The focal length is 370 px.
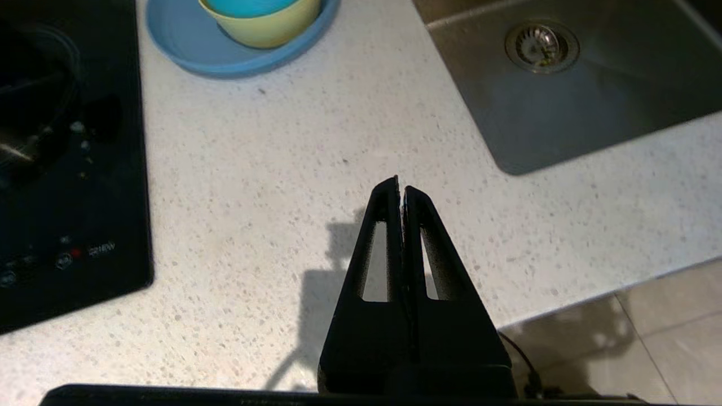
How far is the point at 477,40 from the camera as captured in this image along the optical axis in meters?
0.634

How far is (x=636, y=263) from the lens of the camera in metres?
0.260

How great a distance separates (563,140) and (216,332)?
53.8 cm

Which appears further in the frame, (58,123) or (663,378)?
(663,378)

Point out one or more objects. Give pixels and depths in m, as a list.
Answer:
- black cooktop (67, 170): 0.336 m
- bare speckled desk (315, 170): 0.313 m
- sink (564, 96): 0.581 m

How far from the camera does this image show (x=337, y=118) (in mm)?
332

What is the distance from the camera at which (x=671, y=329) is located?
1.014m

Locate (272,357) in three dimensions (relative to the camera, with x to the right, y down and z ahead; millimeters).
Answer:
(-64, 105, 262)

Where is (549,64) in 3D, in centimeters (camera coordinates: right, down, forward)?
(30.8, -24.1, 60.3)

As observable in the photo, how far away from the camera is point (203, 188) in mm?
318

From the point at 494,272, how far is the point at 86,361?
1.019ft

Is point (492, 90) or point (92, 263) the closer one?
point (92, 263)

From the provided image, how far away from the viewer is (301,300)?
0.275m

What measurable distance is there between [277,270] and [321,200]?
0.215 feet

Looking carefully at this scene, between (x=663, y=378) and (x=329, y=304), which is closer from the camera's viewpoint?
(x=329, y=304)

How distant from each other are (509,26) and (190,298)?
653 millimetres

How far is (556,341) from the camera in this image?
1022 mm

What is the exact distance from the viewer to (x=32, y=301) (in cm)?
29.2
